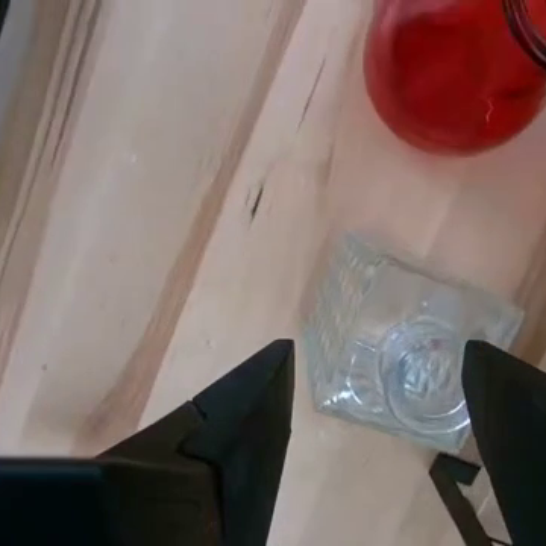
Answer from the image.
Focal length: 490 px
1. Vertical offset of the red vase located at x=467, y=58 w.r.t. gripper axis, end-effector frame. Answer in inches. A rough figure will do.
up 3 in
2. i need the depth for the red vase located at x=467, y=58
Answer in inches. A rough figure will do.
approx. 6 in
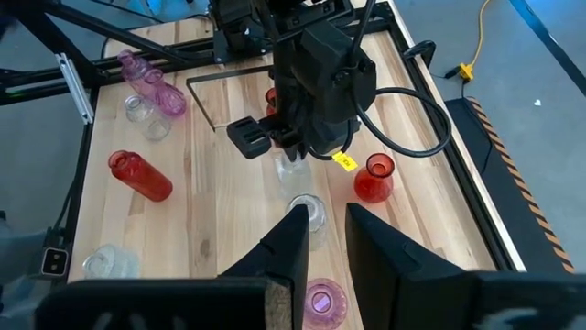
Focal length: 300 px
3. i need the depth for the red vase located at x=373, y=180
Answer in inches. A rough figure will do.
approx. 19 in
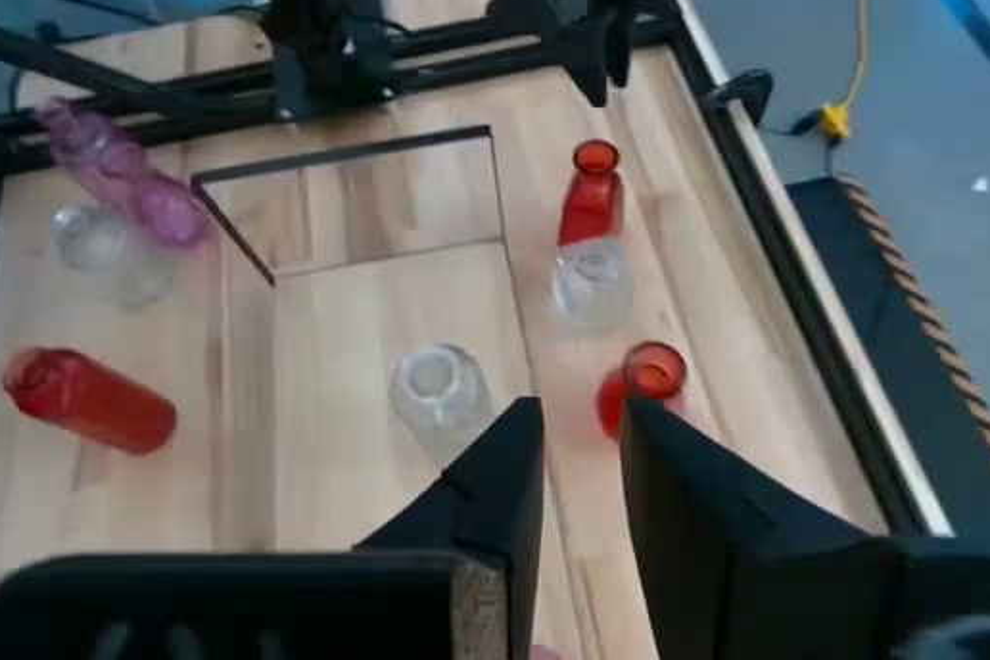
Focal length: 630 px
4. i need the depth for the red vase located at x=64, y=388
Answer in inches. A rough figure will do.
approx. 16 in
